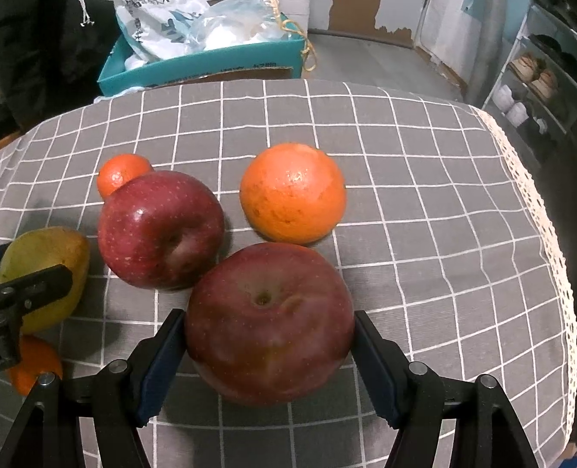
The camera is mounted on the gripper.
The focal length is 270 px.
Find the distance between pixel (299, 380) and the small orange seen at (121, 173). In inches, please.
6.4 in.
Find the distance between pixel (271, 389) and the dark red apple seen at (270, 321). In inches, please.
1.0 in.
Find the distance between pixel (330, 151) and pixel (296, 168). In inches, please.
3.6 in.
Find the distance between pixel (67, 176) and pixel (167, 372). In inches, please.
8.9 in.
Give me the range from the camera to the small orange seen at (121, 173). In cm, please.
14.9 cm.
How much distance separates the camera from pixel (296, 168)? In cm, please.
13.9 cm.
